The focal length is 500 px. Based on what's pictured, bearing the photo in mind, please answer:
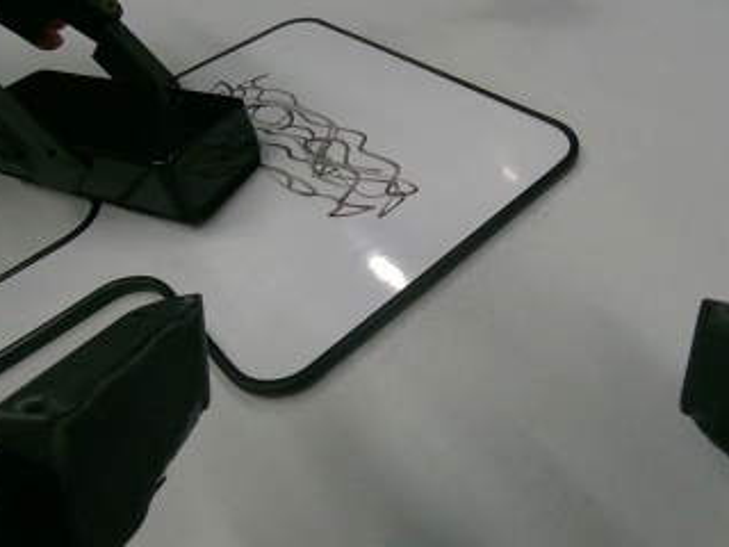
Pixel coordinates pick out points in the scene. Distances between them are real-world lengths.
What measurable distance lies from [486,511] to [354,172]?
13.2cm

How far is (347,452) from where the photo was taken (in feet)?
0.434

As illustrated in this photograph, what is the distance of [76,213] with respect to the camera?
0.214 m

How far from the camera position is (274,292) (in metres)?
0.167

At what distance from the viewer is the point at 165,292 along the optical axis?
17.4 cm

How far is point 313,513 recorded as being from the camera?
0.406ft

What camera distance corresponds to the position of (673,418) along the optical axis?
12.3cm

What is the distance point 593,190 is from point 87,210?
0.204 metres

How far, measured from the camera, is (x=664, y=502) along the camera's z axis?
111 millimetres

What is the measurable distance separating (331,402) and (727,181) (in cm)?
15.9

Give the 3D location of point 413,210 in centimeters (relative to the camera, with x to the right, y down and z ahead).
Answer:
(1.8, -2.3, 18.0)

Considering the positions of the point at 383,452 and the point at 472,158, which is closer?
the point at 383,452

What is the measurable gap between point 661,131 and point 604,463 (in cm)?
14.0

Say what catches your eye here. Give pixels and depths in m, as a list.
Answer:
- eraser [156, 142]: 0.182 m

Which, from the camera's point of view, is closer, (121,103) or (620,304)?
(620,304)

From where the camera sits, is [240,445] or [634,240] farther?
[634,240]

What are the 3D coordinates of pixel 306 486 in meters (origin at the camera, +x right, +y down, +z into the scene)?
(-0.015, 0.055, 0.128)

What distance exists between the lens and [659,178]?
0.175 m
